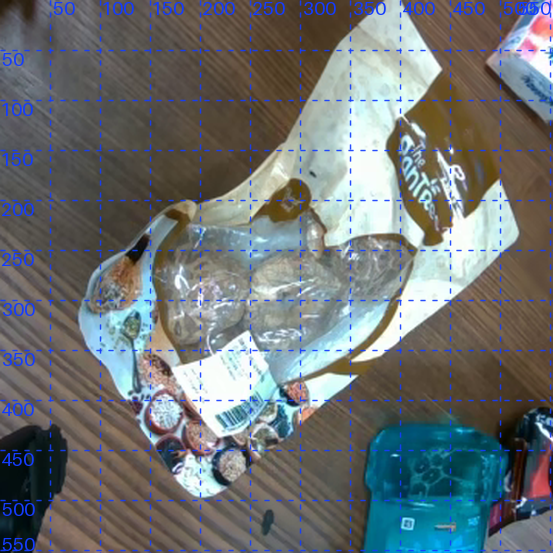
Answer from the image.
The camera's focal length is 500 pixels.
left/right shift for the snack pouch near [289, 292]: 0.6 cm left
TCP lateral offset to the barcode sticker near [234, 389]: 3.2 cm left
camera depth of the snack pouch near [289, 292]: 22.0 cm
